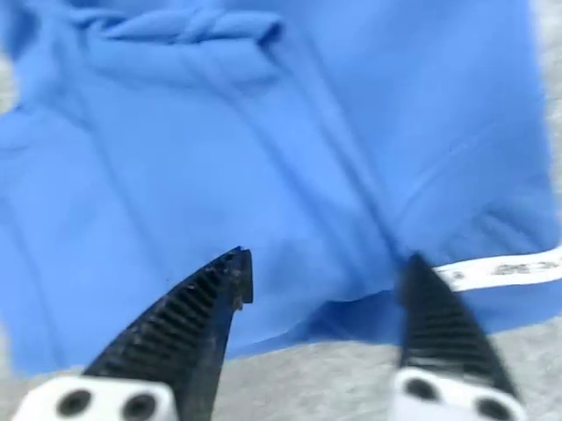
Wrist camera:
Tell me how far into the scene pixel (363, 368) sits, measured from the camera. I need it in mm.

Maybe 195 millimeters.

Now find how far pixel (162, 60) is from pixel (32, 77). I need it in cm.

It comes to 4.5 centimeters.

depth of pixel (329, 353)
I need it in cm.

Close to 19.0 centimeters.

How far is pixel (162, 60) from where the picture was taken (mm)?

I'd estimate 128 millimeters.

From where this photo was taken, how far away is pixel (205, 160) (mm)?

That's 145 millimeters.

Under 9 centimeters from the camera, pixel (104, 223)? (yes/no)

No.

